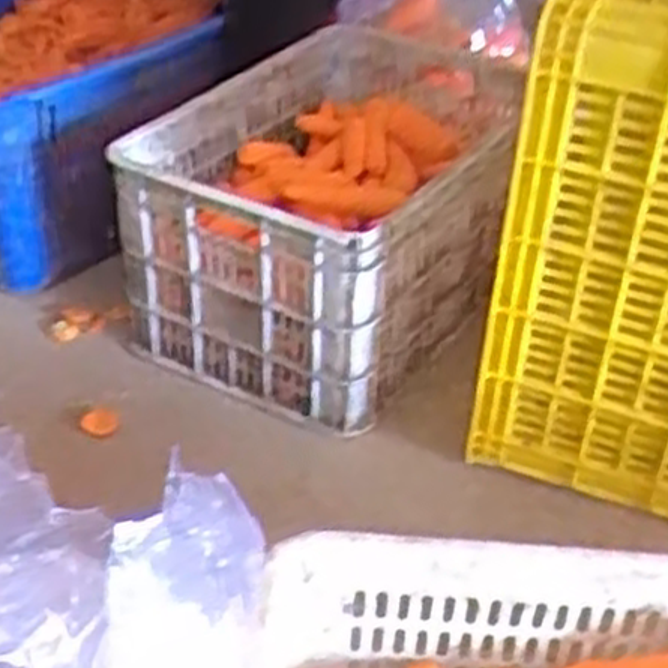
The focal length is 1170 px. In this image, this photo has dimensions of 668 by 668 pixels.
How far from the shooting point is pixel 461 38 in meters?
1.681

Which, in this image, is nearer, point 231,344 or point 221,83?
point 231,344

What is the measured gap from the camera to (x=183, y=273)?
1.381 m

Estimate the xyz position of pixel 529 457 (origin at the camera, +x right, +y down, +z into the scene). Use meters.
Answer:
(0.212, 0.134, 1.272)

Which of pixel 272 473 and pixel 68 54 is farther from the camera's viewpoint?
pixel 68 54

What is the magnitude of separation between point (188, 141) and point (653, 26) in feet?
1.917

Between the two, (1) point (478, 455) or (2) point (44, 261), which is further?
(2) point (44, 261)

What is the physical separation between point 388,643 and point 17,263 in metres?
0.864

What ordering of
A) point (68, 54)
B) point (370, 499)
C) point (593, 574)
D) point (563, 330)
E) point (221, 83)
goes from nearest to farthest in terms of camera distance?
point (593, 574) → point (563, 330) → point (370, 499) → point (221, 83) → point (68, 54)

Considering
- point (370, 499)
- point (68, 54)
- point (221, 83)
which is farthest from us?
point (68, 54)

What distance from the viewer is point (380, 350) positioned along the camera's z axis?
132.3 centimetres

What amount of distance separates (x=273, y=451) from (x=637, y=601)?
597mm

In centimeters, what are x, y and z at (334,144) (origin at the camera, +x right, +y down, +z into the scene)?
(0.0, -25.1, 158.8)

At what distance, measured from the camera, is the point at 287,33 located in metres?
1.591

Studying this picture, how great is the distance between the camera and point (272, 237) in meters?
1.270

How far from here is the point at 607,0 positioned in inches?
40.96

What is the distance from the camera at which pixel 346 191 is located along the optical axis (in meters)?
1.443

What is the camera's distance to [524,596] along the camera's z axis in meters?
0.830

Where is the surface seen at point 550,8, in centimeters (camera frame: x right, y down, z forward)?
(18.0, -27.0, 100.1)

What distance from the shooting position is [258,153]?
155.3 centimetres

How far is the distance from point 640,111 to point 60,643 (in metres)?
0.670

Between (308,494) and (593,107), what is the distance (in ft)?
1.729

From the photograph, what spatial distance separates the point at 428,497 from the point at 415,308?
0.735ft
